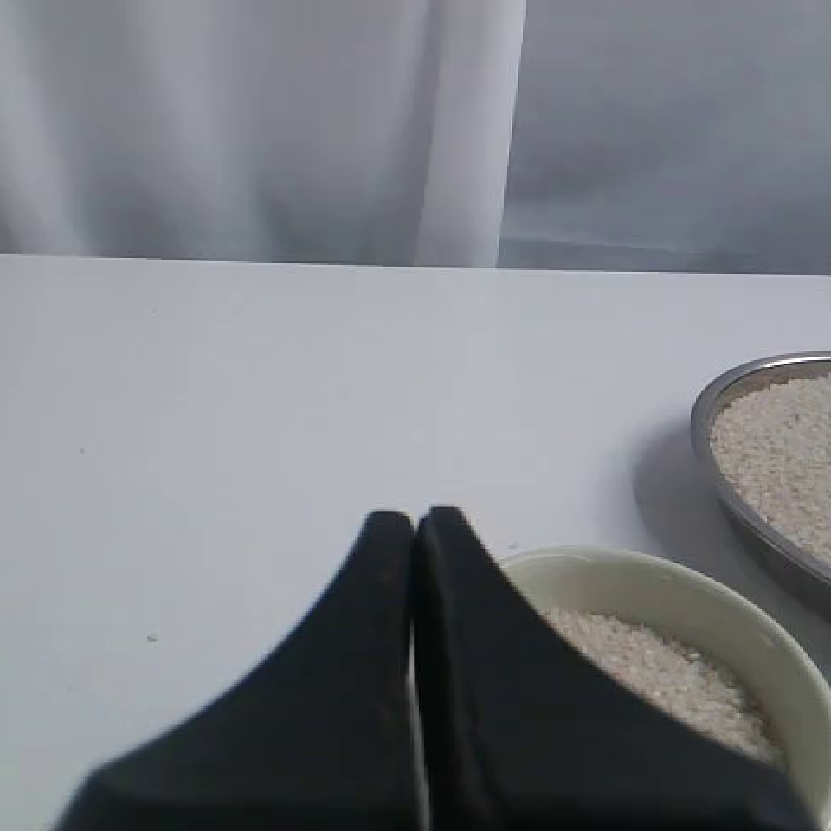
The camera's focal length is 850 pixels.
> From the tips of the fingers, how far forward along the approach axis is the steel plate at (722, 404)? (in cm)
30.9
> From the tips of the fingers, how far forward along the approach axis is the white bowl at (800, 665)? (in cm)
12.8
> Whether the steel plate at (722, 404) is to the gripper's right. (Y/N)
Y
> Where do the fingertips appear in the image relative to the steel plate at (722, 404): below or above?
below
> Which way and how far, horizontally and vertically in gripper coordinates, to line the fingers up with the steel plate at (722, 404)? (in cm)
right by 16.2, then down by 9.7
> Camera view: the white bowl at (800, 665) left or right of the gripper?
right
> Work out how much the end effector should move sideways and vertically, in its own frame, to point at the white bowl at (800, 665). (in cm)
right by 12.6, then down by 11.4
